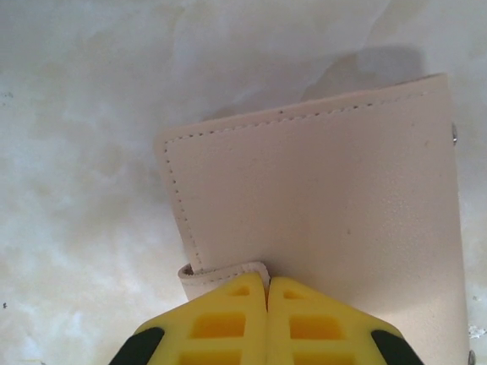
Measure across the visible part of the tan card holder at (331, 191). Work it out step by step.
True size ≈ 8.1 cm
Edges: (179, 274), (458, 222)
Size in pixels = sqrt((458 - 179)^2 + (274 - 222)^2) = 284 px
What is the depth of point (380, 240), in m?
0.087
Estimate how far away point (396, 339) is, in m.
0.060
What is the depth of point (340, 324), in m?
0.067
